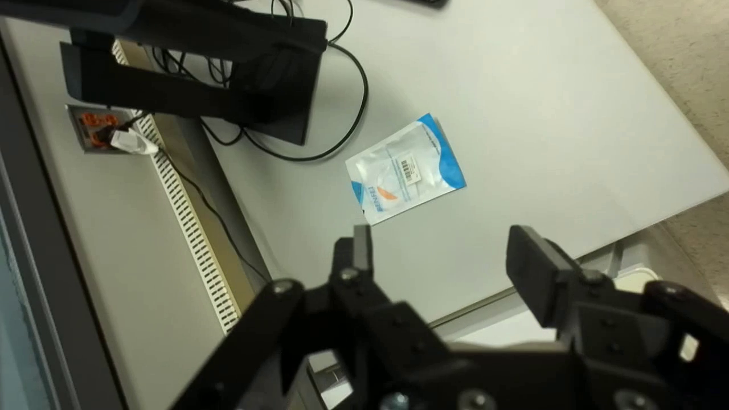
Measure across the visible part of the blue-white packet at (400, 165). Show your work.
Actual span ≈ 13.8 cm
Endpoints: (387, 137), (418, 204)
Span in the image = √((418 - 387)² + (204 - 137)²) = 74 px
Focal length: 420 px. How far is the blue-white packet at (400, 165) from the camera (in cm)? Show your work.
Distance = focal length × actual span / span in the image = 420 × 13.8 / 74 = 78.3 cm
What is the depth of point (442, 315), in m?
0.726
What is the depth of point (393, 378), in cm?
8.5
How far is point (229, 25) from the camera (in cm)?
65.1
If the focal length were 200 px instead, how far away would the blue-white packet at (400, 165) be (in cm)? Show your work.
Distance = focal length × actual span / span in the image = 200 × 13.8 / 74 = 37.3 cm
